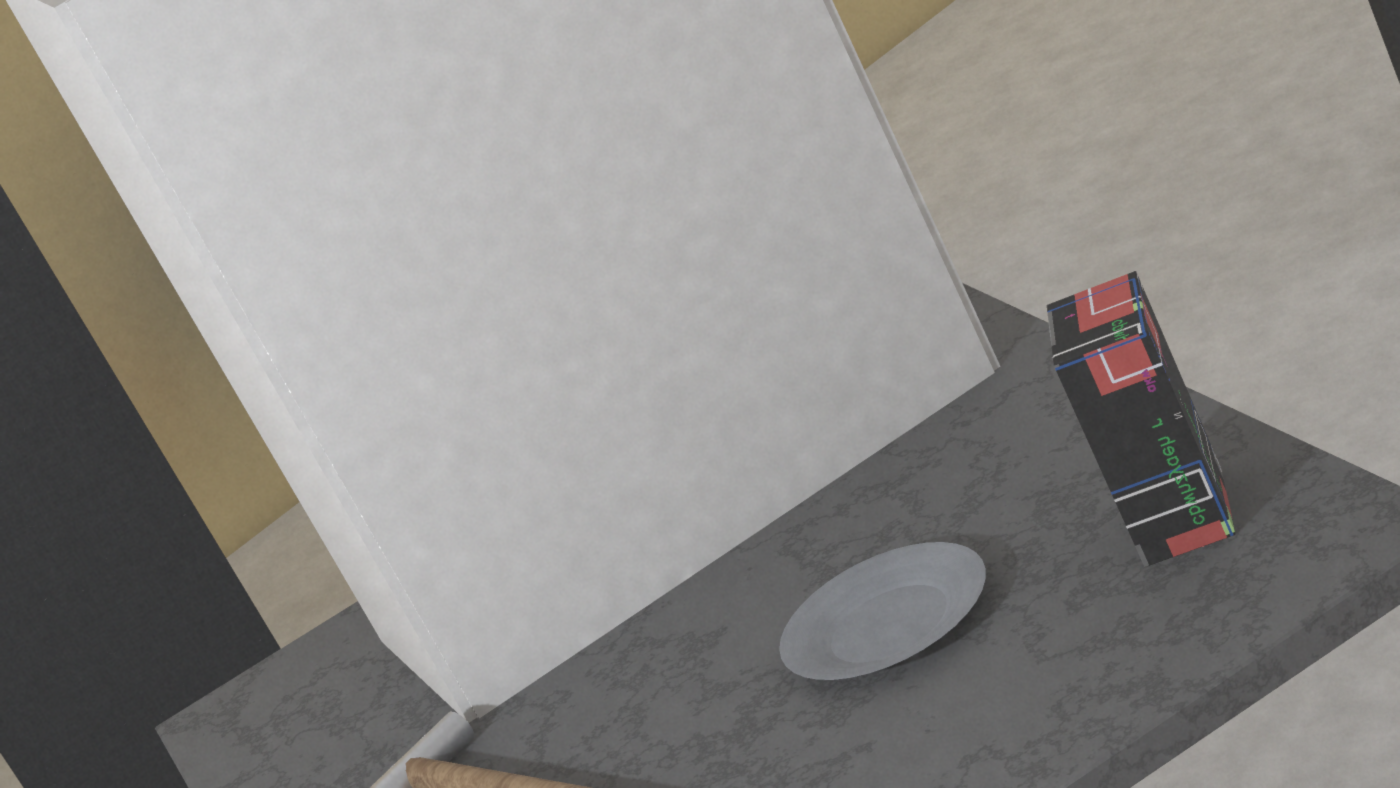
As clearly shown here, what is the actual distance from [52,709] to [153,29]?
69.90 inches

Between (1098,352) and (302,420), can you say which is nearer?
(1098,352)

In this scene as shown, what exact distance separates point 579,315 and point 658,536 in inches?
7.47

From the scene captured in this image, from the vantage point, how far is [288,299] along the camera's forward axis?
2071mm

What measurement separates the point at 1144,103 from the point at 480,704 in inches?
106.69

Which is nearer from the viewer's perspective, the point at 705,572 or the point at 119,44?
the point at 119,44

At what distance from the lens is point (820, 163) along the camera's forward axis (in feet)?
7.29

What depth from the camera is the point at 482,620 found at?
2.19m

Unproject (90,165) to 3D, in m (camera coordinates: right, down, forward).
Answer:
(-0.947, -0.355, 4.522)

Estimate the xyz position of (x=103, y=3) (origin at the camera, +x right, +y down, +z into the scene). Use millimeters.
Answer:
(-404, -265, 1972)

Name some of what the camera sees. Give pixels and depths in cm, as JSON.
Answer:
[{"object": "plate", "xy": [882, 611], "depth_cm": 206.6}]

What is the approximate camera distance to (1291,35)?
4.64 metres

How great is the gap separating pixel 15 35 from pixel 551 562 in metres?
2.51

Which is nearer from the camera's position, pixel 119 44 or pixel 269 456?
pixel 119 44

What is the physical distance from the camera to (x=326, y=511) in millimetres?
2225

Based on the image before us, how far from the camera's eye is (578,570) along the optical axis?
2211 mm

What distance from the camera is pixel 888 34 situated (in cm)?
541.6

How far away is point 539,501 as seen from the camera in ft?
7.17
